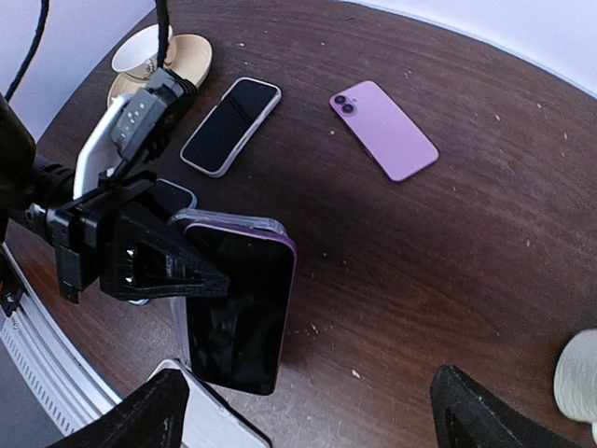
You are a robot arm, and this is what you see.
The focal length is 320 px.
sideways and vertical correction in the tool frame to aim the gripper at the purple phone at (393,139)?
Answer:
right 103 mm / up 34 mm
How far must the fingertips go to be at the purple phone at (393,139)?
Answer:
318 mm
